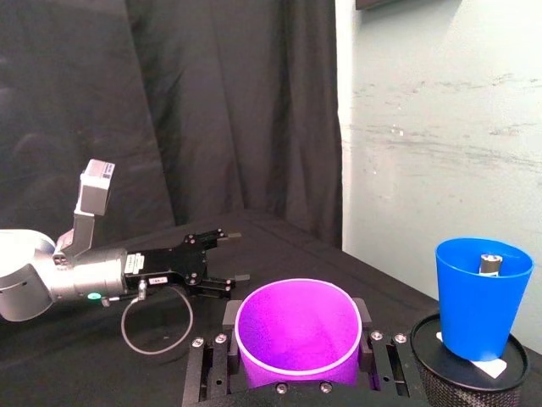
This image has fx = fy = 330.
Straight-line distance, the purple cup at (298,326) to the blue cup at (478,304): 15 cm.
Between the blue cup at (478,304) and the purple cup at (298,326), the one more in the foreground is the purple cup.
